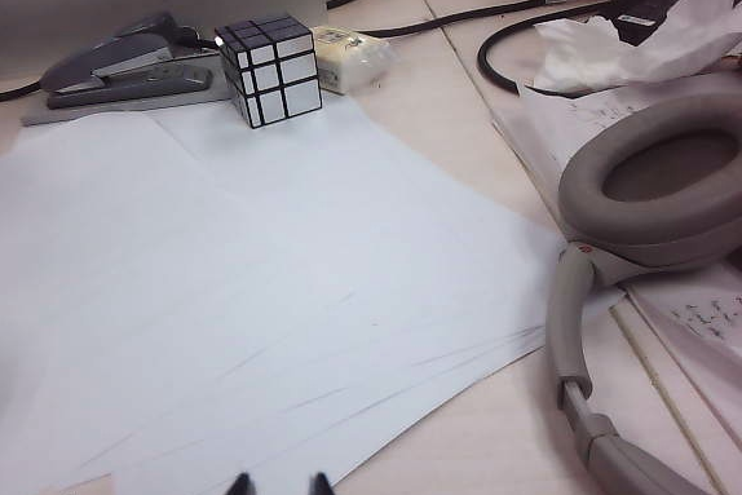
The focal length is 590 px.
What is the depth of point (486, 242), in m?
0.308
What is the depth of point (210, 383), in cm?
25.6
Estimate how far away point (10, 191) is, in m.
0.400
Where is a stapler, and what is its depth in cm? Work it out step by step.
Pixel: (142, 62)
Opposite edges: (123, 29), (132, 98)
Apparent size = sqrt((132 - 123)^2 + (98 - 29)^2) = 70 px
Actual size ≈ 5.3 cm
Depth = focal length * actual size / apparent size = 590 * 5.3 / 70 = 44.7 cm
